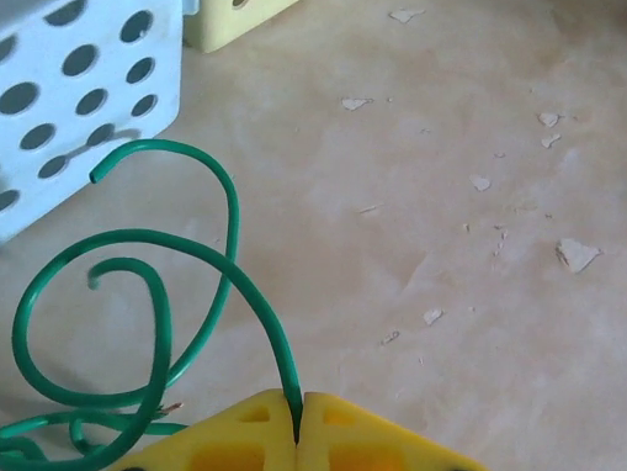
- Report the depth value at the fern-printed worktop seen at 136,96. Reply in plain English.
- I don't see any fern-printed worktop in this image.
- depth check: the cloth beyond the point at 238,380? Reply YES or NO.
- I don't see the cloth anywhere in the frame.
